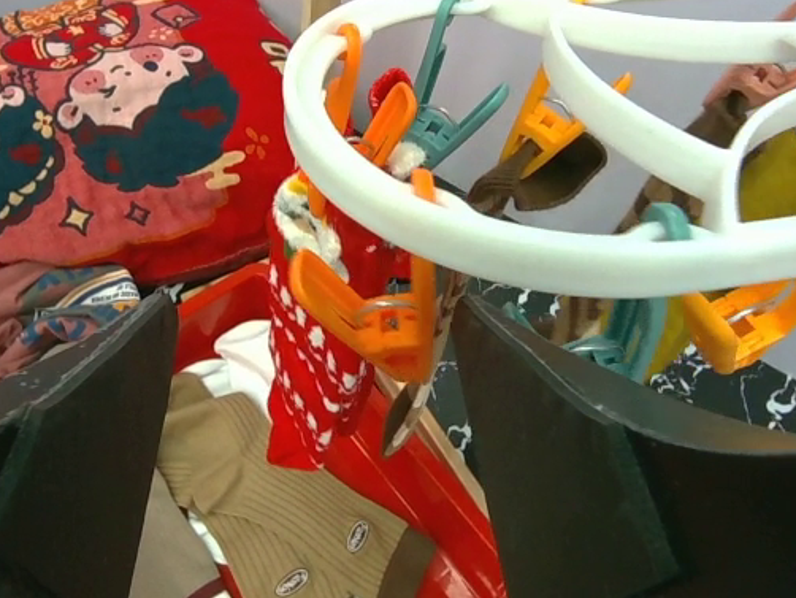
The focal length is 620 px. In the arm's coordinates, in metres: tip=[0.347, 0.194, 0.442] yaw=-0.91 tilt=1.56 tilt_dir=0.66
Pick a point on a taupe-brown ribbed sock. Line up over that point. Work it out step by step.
Taupe-brown ribbed sock: pixel (300, 536)
Going straight down, the gripper lands at: (288, 561)
Gap right in the picture ≈ 0.010 m
Gap up in the picture ≈ 0.039 m
Picture right, in the arm's axes = (cos(yaw), sin(yaw)) = (cos(-0.91), sin(-0.91)) = (0.614, -0.790)
Picture up, in the arm's axes = (-sin(yaw), cos(yaw)) = (0.790, 0.614)
Move = gap right × picture right + gap up × picture up = 0.010 × (0.614, -0.790) + 0.039 × (0.790, 0.614) = (0.037, 0.016) m
Target = tip + move = (0.347, 0.194) + (0.037, 0.016) = (0.384, 0.210) m
Length of the move = √(0.037² + 0.016²) = 0.040 m
Already lined up (within 0.02 m)? 0.040 ≥ 0.02, so no
